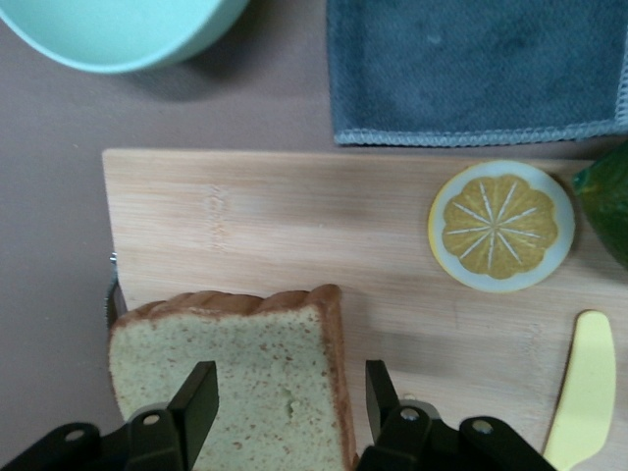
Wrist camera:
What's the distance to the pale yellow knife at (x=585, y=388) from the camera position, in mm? 174 mm.
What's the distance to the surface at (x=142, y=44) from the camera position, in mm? 174 mm.
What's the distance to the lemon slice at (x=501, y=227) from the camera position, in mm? 164 mm.
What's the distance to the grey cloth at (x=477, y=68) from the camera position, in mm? 160 mm.
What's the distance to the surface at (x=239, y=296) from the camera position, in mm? 207 mm.
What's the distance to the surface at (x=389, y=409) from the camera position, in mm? 117 mm.
